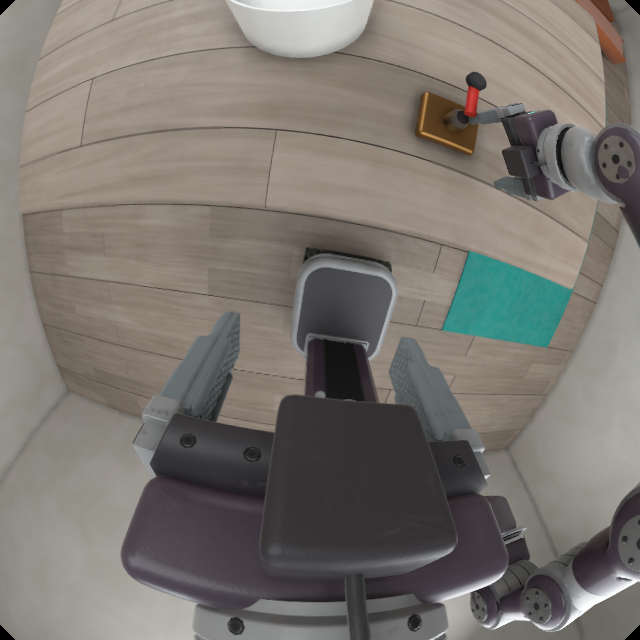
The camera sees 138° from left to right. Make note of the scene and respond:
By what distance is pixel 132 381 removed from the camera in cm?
156.9

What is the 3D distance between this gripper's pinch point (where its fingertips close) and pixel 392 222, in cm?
30.3

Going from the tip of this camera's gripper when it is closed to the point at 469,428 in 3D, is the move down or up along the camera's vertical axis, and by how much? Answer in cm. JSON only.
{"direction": "down", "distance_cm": 3.0}

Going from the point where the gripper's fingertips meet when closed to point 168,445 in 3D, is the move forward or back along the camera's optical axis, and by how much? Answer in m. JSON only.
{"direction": "back", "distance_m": 0.101}

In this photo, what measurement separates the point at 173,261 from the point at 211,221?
0.981ft

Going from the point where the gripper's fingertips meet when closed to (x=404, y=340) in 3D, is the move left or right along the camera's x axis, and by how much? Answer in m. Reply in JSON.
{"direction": "right", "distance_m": 0.050}

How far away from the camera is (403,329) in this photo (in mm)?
1368

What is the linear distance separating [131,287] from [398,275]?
4.746 feet

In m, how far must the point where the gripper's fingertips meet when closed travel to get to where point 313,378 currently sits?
0.720

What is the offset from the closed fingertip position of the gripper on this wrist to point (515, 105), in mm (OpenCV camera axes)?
(216, -252, 10)

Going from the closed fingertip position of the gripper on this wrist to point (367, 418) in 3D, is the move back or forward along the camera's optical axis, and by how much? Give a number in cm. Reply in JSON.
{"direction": "back", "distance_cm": 10.7}

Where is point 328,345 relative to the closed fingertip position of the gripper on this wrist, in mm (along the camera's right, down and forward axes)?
(34, 86, 890)

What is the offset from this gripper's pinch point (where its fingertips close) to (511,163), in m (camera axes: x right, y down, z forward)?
(0.205, -0.182, 0.041)

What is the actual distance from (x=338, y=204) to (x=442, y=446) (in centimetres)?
36.9

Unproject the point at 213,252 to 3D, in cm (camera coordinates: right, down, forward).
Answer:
(-50.7, -32.1, 117.3)

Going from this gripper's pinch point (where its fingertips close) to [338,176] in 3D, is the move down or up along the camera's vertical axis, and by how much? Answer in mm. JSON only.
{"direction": "up", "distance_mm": 226}

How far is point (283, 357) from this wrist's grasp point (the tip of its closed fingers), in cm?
131.9

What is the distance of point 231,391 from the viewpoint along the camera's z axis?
1.572 meters

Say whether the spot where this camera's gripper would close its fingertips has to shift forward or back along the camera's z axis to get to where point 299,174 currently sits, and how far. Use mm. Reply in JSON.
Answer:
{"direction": "forward", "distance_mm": 194}

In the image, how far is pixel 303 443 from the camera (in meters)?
0.043
